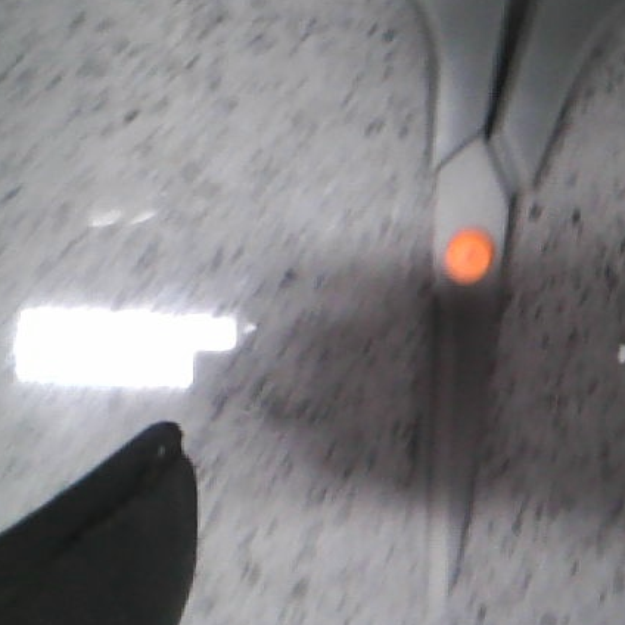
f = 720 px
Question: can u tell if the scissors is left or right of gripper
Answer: right

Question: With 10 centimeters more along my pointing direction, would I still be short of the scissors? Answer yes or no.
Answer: No

